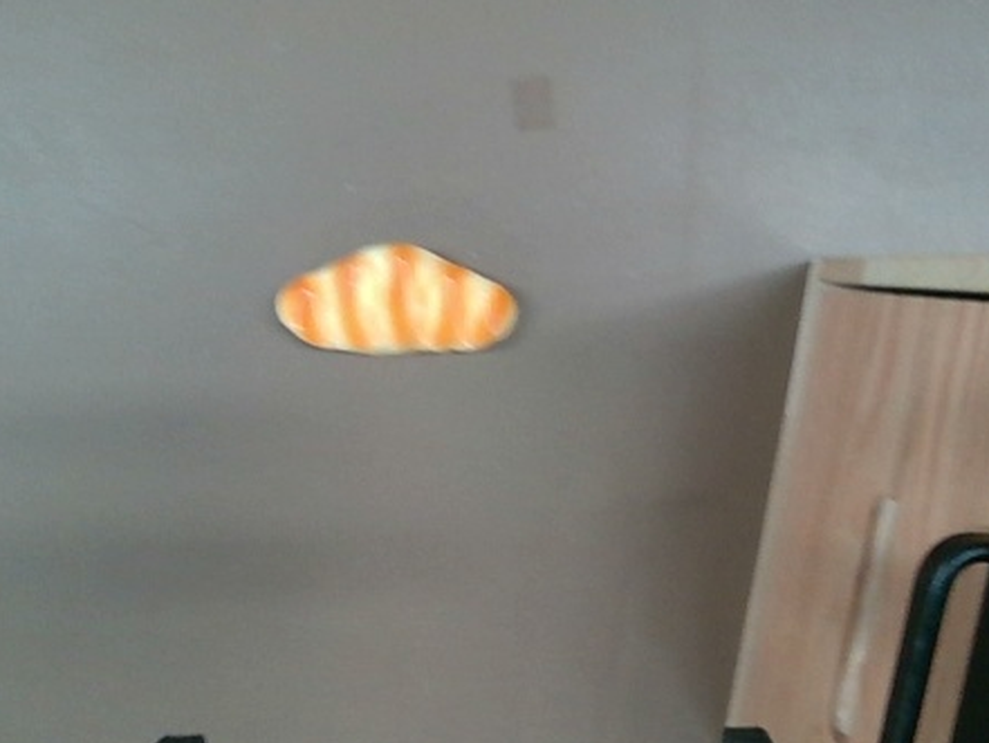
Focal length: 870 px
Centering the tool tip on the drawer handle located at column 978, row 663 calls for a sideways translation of 17.2 cm to the right.
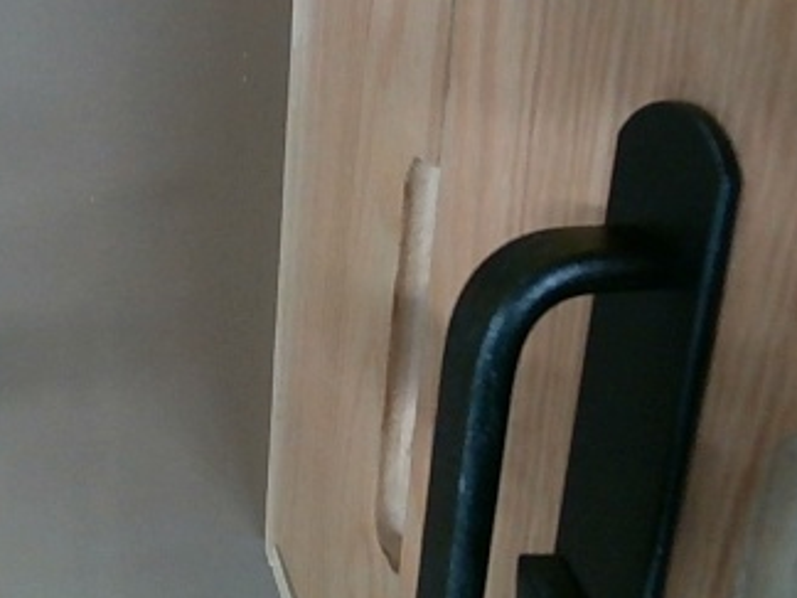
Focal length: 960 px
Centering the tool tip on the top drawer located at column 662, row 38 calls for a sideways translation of 7.0 cm to the right.
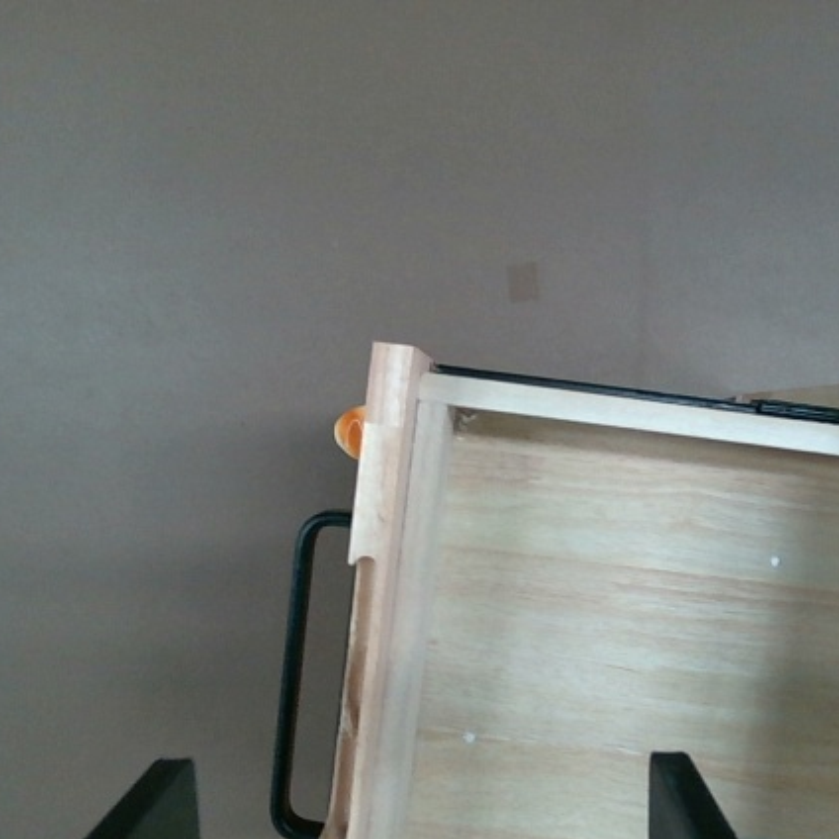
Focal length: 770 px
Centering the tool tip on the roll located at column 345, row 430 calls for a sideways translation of 8.5 cm to the left.
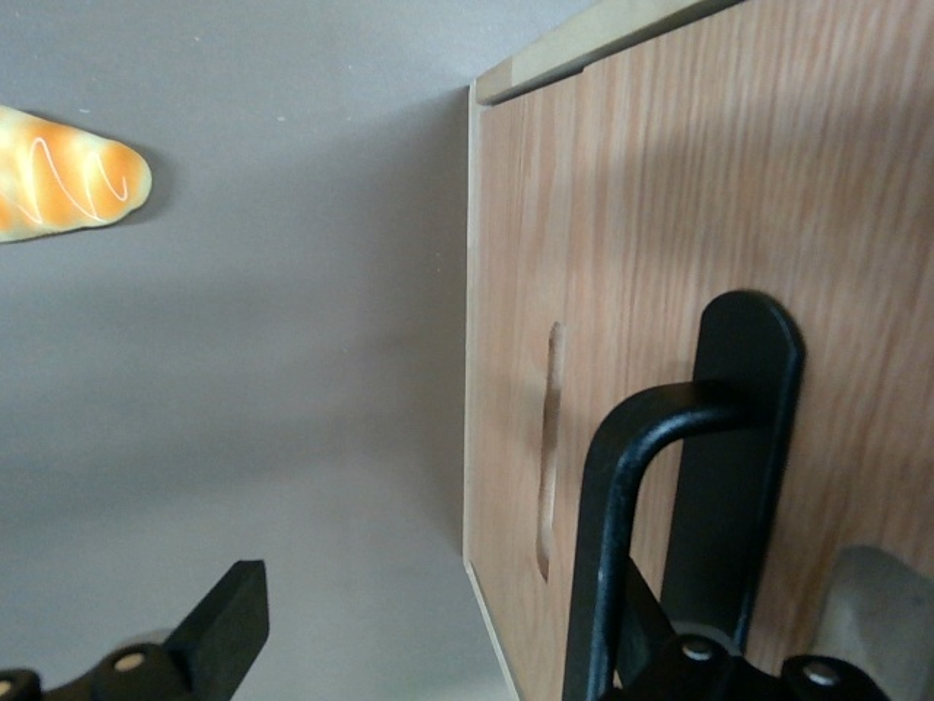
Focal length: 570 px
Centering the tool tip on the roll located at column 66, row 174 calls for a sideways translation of 18.3 cm to the left.
